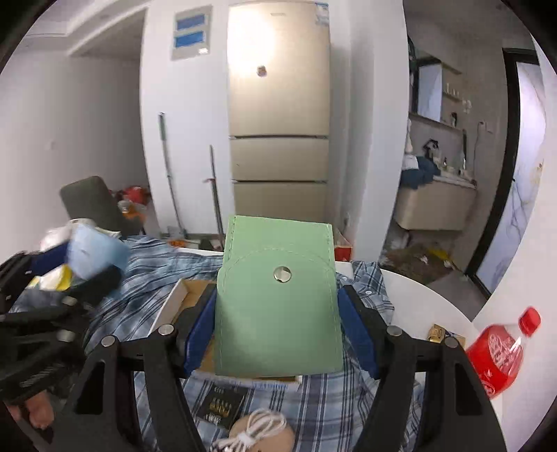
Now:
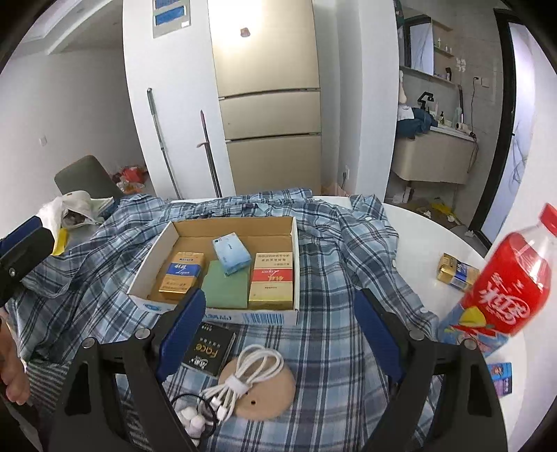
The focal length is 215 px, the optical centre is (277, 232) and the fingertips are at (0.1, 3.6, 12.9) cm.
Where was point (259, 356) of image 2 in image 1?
[267, 420]
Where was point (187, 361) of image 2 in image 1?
[202, 416]
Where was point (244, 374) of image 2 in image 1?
[254, 432]
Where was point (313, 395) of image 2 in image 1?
[308, 447]
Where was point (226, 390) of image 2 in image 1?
[237, 443]
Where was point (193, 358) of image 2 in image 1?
[207, 414]
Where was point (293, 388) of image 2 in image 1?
[292, 441]
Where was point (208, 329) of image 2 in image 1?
[220, 391]
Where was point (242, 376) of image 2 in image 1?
[252, 433]
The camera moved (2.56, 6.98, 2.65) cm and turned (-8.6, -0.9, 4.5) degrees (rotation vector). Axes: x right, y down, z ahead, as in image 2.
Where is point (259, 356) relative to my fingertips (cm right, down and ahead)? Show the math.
Same point in image 1: (267, 420)
Lens distortion: too large to triangulate
Estimated depth ≈ 18.1 cm
Right of the camera ≈ -1.7 cm
Down from the camera ≈ 12.0 cm
Offset = (right, down, depth) - fingertips = (-1.7, 12.0, 18.1) - (0.1, 3.6, 12.9) = (-1.8, 8.4, 5.2) cm
Between the fingers? no
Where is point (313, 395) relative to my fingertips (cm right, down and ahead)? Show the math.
Same point in image 1: (308, 447)
Lens distortion: too large to triangulate
Estimated depth ≈ 18.0 cm
Right of the camera ≈ 3.8 cm
Down from the camera ≈ 17.8 cm
Offset = (right, down, depth) - fingertips = (3.8, 17.8, 18.0) - (0.1, 3.6, 12.9) = (3.7, 14.2, 5.1) cm
Between the fingers? no
